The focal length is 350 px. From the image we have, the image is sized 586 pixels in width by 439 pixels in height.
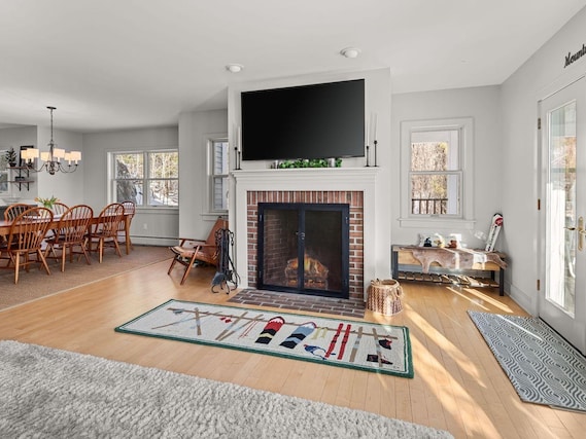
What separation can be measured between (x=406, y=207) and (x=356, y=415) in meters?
3.37

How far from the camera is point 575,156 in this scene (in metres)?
2.67

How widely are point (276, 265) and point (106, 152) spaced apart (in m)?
5.61

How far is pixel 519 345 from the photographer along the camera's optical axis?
265 cm

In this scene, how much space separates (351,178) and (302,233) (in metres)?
0.81

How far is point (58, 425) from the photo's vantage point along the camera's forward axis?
5.45 ft

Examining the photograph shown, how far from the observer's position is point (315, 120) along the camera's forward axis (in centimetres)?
382

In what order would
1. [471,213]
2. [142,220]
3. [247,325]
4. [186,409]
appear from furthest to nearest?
1. [142,220]
2. [471,213]
3. [247,325]
4. [186,409]

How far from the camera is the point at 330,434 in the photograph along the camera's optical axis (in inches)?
63.8

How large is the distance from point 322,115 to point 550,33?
2061 mm

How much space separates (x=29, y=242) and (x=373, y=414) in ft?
15.4

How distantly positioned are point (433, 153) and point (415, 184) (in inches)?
18.0

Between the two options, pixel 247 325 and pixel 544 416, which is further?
pixel 247 325

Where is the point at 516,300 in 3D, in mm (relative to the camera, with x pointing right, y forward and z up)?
(2387, 3763, -870)

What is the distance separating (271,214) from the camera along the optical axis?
13.4ft

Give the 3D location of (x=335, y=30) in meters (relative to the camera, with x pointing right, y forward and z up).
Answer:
(0.35, 2.90, 1.57)

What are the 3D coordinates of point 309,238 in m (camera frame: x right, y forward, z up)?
(0.18, 3.89, -0.21)

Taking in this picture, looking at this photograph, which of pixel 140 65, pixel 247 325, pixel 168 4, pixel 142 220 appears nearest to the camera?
pixel 168 4

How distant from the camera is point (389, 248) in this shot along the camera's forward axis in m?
3.74

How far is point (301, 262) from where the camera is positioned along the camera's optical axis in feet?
12.8

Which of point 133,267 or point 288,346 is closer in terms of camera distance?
point 288,346

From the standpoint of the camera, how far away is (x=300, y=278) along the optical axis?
391 centimetres
